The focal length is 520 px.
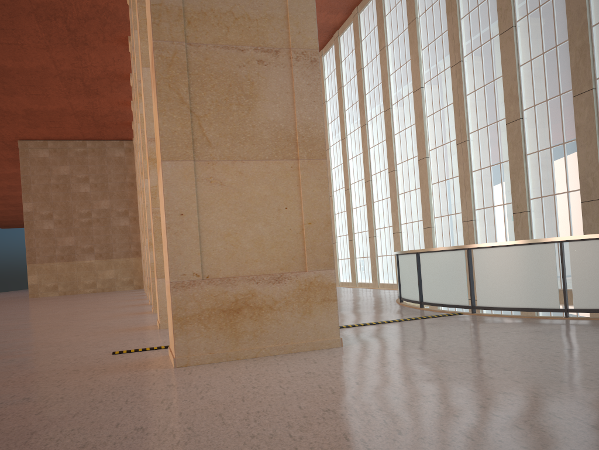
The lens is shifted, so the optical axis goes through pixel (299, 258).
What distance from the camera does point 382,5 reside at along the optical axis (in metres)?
29.1

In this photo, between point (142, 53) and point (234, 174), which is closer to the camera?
point (234, 174)

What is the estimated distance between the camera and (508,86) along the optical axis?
20.0 metres

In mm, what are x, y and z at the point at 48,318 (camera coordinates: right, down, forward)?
(-11122, 2634, 22969)

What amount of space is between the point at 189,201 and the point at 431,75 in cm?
1995

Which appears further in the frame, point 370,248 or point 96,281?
point 96,281

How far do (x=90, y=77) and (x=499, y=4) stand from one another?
3194cm

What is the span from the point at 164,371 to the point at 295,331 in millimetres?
2384

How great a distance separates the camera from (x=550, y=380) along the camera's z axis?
618 cm

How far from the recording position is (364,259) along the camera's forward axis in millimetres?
34075

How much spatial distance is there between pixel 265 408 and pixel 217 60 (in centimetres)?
628

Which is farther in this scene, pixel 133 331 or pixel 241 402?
pixel 133 331

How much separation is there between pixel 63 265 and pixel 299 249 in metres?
55.0

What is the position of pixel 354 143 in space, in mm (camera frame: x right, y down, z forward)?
(3638, -7686, 34435)

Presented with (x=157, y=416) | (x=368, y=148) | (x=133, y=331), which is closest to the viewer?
(x=157, y=416)

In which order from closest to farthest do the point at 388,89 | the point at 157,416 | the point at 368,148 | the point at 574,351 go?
the point at 157,416
the point at 574,351
the point at 388,89
the point at 368,148

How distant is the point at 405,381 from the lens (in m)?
6.64

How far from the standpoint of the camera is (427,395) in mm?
5898

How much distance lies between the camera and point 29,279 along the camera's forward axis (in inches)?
2235

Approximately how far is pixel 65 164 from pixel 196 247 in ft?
184

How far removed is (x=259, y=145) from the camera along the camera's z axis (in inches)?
369

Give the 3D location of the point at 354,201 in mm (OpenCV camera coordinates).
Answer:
(3734, -3892, 34961)

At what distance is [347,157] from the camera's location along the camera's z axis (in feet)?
116
